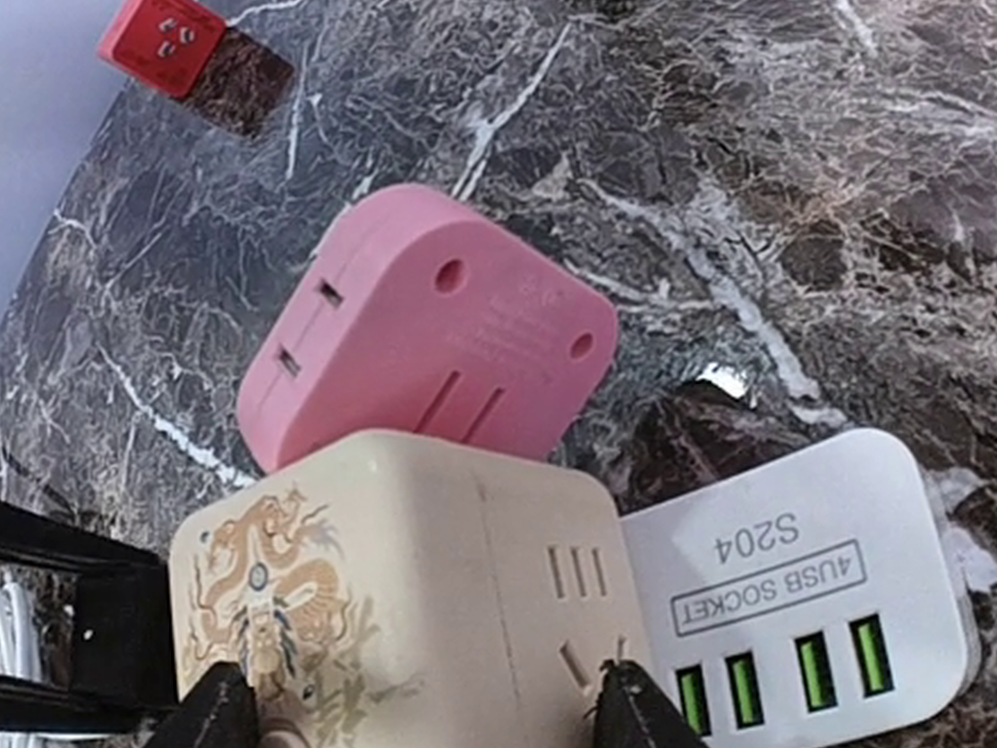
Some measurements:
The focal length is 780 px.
**how much do we translate the arm in the plane perpendicular to the gripper's axis to target the pink adapter at pixel <427, 323>**
Left by 0.1 centimeters; up by 3.6 centimeters.

**How far is the beige cube adapter at pixel <420, 599> from the end effector fingertips?**
2.2 centimeters.

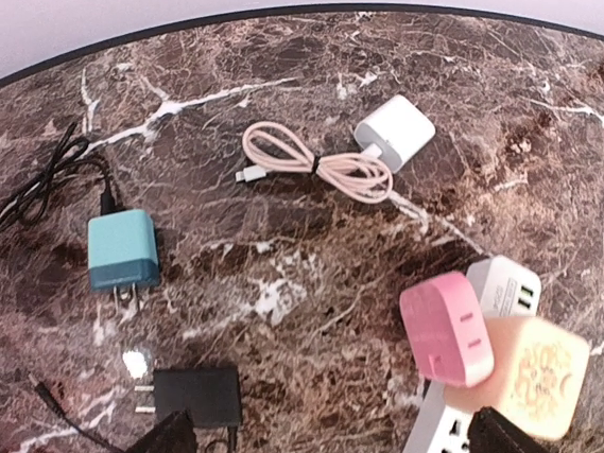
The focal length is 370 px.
**how much do we translate the arm in the plane perpendicular to the gripper's axis to target the white plug at pixel <397, 127>**
Right by 4.4 centimeters; up by 6.1 centimeters.

**How far is the cream socket block from the end effector fingertips?**
11.0 centimeters.

